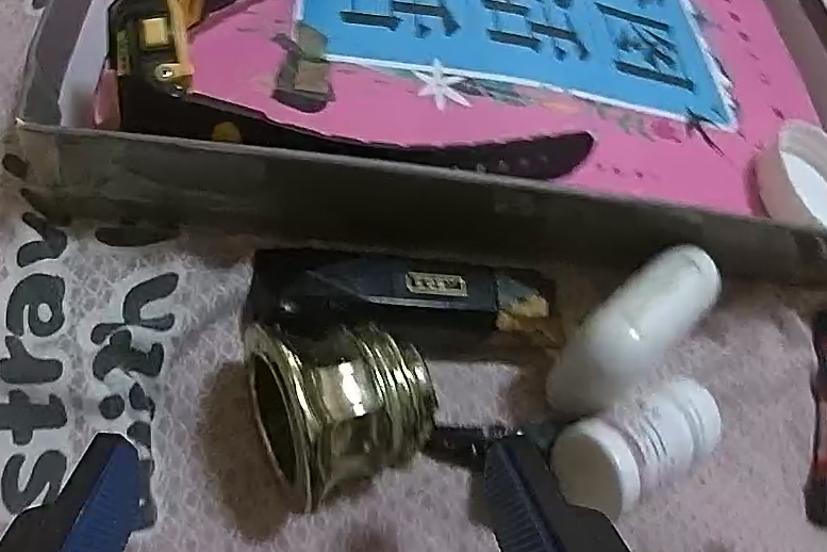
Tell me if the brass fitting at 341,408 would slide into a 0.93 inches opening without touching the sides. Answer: No
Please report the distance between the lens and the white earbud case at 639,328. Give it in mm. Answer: It's about 148 millimeters away.
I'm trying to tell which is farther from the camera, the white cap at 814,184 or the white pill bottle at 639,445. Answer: the white cap
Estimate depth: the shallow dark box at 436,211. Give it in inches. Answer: Estimated at 6.2 inches.
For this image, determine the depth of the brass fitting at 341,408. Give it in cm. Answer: Its depth is about 13.0 centimeters.
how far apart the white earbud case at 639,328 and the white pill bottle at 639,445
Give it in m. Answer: About 0.029 meters.
